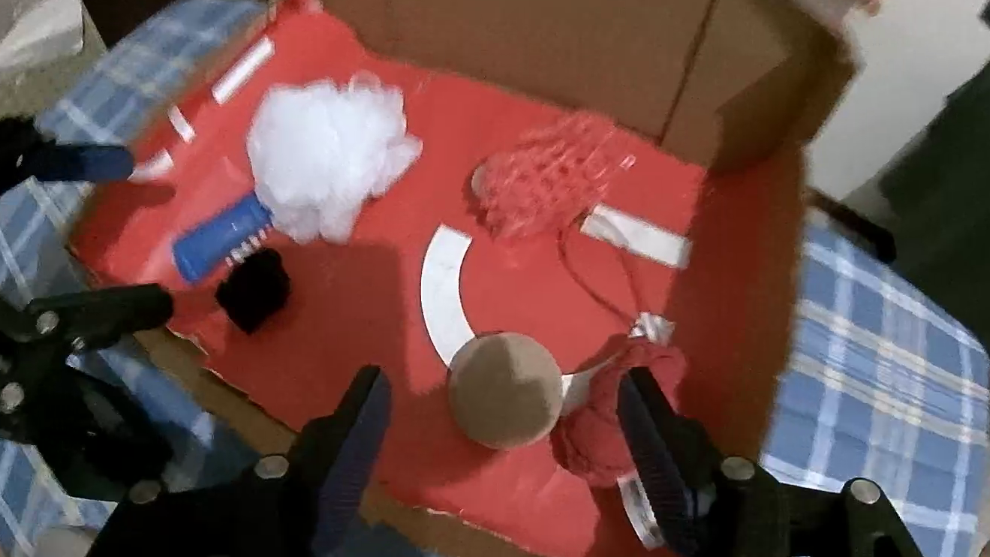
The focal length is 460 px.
Where along the depth axis is the tan ball at pixel 507,389, counting from the camera?
1. 8.2 in
2. 4.8 in
3. 2.8 in
4. 13.9 in

1

Depth of the blue plaid cloth from the viewer?
1. 8.6 in
2. 5.5 in

1

Please check if the tan ball at pixel 507,389's width goes beyond 1.5 in.
1. No
2. Yes

2

If you measured straight from the tan ball at pixel 507,389 to the red pom-pom at pixel 590,444 with a ruler, what would you get?
1. 1.8 in
2. 0.2 in
3. 0.9 in
4. 0.4 in

1

